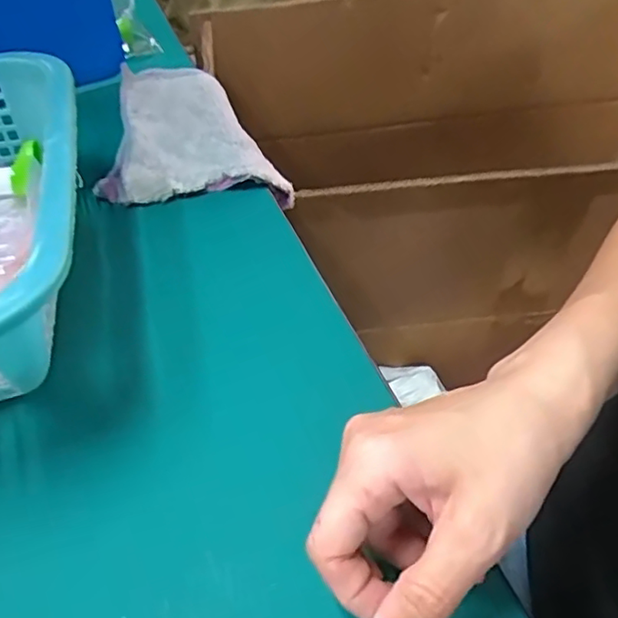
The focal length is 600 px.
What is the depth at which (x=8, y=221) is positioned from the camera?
0.342m

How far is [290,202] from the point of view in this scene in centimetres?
45.5

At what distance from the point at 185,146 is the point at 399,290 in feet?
0.761

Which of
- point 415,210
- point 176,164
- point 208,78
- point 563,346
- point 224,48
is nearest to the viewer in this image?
point 563,346

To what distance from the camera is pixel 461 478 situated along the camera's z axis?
208 mm

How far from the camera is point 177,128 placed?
48.5 cm

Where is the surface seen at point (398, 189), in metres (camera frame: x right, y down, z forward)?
(0.071, -0.095, 0.477)

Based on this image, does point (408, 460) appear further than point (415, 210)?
No

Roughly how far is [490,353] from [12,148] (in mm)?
478

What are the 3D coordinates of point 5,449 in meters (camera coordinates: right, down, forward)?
(-0.151, 0.070, 0.301)

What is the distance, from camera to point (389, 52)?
0.794 metres

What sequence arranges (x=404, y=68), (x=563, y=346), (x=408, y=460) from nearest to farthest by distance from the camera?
(x=408, y=460) → (x=563, y=346) → (x=404, y=68)

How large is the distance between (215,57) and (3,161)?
0.336 m

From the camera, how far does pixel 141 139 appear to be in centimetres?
47.4

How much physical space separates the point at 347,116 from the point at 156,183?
467mm

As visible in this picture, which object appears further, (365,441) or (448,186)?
(448,186)

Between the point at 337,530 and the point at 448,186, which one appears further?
the point at 448,186

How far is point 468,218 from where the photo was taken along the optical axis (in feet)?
1.676

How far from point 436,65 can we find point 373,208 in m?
0.444

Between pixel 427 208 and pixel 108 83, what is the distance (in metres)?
0.320

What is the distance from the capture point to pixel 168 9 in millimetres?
1039

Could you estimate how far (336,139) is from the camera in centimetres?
85.3

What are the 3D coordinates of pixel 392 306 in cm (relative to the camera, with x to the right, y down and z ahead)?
(7.9, -0.3, 57.6)
